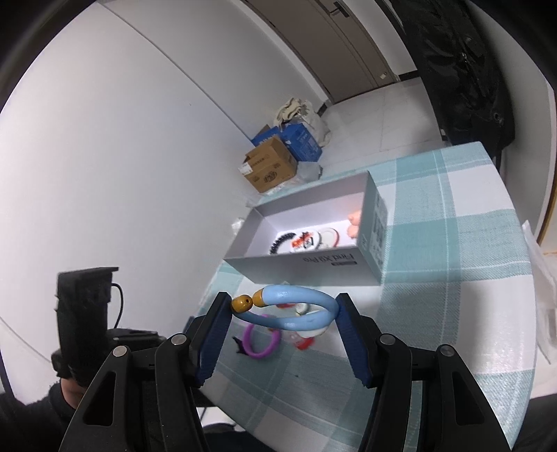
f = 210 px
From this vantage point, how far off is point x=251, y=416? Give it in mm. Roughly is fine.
163mm
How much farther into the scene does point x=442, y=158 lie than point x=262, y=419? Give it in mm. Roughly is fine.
60mm
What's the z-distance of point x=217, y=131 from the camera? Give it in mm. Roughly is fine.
1157mm
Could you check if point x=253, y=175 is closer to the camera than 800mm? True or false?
false
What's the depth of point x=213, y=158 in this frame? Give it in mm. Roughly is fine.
1142mm
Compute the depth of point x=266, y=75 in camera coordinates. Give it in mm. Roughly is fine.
1494mm
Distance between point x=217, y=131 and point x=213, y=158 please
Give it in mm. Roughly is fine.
193mm
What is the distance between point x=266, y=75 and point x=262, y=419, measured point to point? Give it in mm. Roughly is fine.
2135mm
